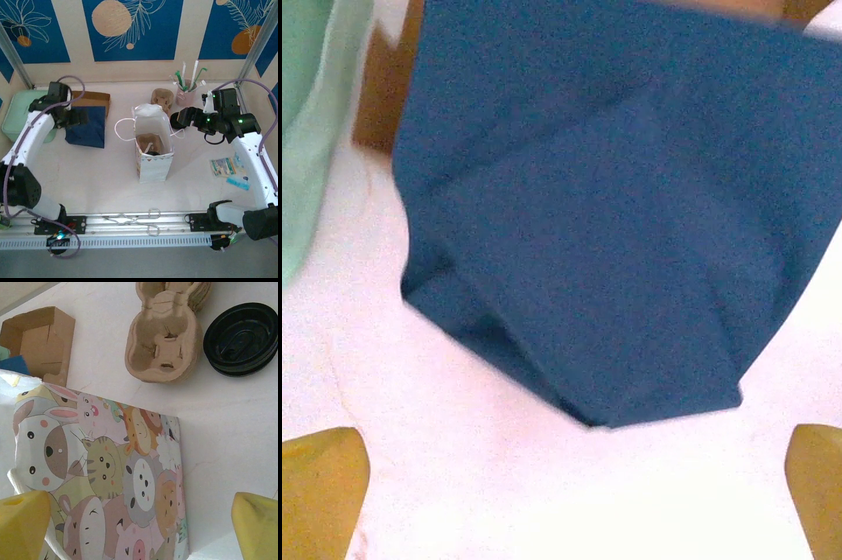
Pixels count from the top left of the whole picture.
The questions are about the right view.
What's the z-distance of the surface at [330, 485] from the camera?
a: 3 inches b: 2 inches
a
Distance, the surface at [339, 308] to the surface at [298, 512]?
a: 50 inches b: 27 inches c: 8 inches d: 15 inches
c
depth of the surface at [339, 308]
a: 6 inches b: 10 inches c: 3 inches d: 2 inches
b
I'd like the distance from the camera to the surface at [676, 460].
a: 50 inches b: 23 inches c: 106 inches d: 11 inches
d
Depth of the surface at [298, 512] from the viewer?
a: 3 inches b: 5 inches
a
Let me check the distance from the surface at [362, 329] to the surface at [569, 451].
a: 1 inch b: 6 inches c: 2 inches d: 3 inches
b
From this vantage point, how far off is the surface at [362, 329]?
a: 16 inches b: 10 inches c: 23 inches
b
